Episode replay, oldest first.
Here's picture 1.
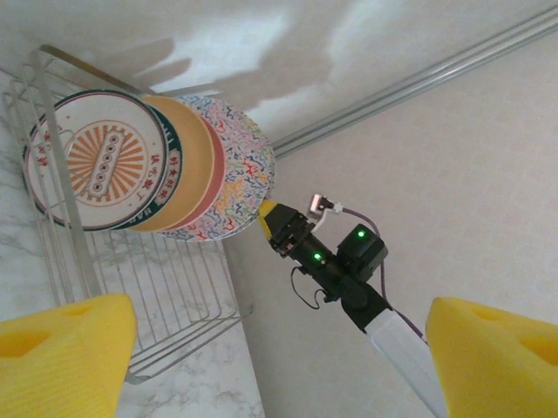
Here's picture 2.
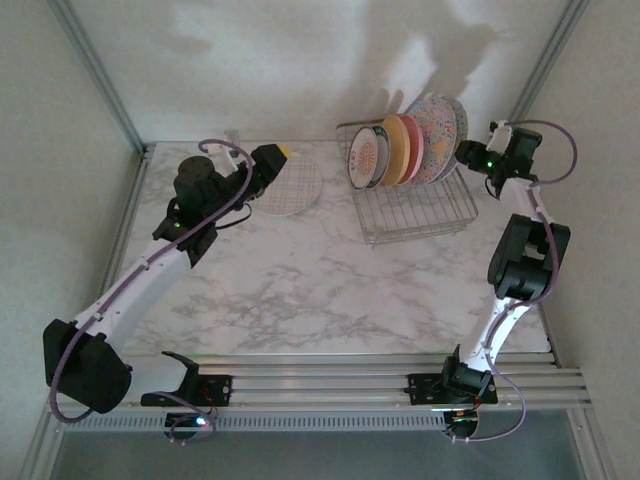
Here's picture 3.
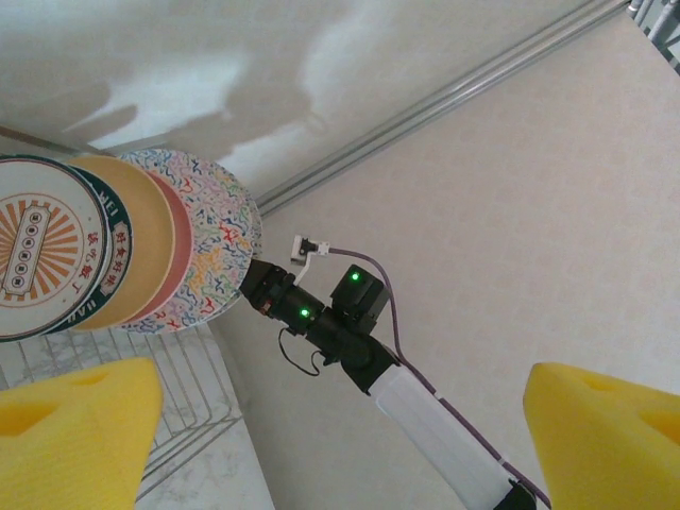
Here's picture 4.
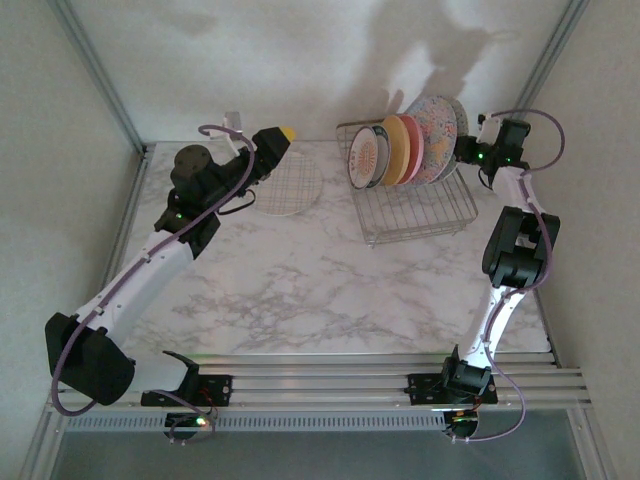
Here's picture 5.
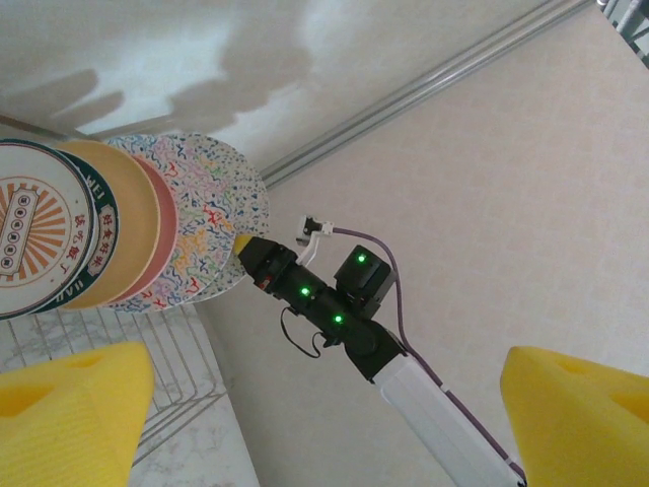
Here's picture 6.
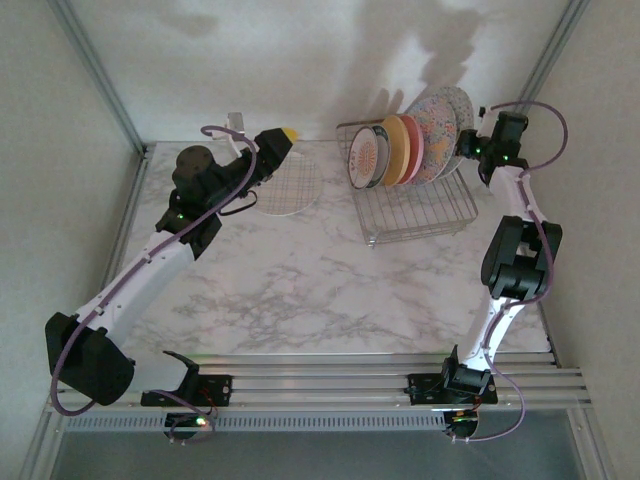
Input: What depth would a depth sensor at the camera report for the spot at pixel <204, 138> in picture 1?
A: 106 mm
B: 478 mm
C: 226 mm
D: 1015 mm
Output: B: 478 mm
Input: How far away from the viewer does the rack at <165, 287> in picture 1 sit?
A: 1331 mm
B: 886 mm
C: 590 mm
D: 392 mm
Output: C: 590 mm
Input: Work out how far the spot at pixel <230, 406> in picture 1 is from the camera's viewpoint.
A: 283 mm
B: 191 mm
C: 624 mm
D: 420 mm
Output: C: 624 mm
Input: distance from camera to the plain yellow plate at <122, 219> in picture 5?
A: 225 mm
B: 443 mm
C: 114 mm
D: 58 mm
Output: B: 443 mm
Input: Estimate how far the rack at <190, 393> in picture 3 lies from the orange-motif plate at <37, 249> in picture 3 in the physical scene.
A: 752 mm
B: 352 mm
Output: B: 352 mm
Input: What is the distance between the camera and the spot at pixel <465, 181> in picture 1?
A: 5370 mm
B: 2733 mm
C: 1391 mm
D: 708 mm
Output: D: 708 mm
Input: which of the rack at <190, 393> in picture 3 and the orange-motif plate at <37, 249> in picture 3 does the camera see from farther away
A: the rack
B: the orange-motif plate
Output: A: the rack
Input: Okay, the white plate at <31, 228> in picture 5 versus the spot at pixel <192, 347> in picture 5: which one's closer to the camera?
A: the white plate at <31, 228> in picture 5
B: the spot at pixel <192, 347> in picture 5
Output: A: the white plate at <31, 228> in picture 5
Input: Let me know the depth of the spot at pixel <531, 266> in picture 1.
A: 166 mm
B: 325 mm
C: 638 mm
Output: C: 638 mm
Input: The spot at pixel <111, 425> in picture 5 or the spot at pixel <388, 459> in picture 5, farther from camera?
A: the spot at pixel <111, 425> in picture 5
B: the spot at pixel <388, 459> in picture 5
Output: B: the spot at pixel <388, 459> in picture 5
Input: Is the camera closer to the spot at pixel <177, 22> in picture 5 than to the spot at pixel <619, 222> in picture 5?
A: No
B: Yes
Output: B: Yes
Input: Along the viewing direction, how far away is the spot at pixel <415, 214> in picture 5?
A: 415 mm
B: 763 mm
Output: B: 763 mm
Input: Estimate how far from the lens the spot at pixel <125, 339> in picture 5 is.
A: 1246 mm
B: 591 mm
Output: B: 591 mm
